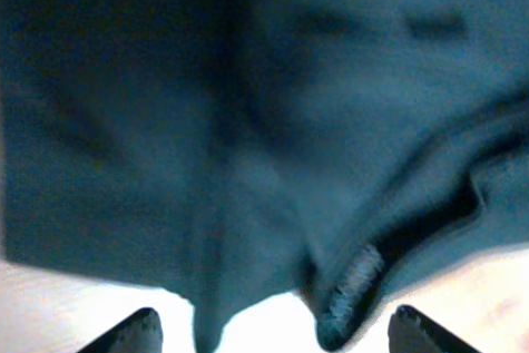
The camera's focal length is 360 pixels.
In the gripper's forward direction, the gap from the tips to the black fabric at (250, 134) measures 3.1in.
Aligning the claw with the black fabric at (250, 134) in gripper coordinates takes 0.4in left and 1.1in up.
